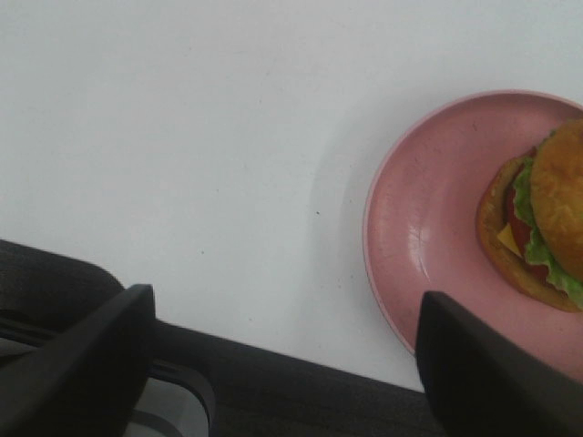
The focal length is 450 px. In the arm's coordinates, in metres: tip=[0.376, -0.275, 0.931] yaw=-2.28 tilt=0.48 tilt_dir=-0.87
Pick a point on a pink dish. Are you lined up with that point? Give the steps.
Pink dish: at (428, 228)
Spot straight below the gripper: (263, 278)
Error right in the picture ~ 0.109 m
Error up in the picture ~ 0.033 m
Picture right, in the arm's axes = (cos(yaw), sin(yaw)) = (cos(-2.28), sin(-2.28)) = (-0.651, -0.759)
Picture up, in the arm's axes = (-sin(yaw), cos(yaw)) = (0.759, -0.651)
Move = error right * picture right + error up * picture up = 0.109 * (-0.651, -0.759) + 0.033 * (0.759, -0.651) = (-0.046, -0.104) m
Target = tip + move = (0.376, -0.275) + (-0.046, -0.104) = (0.330, -0.379) m
Length of the move = sqrt((-0.046)**2 + (-0.104)**2) = 0.114 m
Lined up (within 0.02 m)? 0.114 >= 0.02, so no
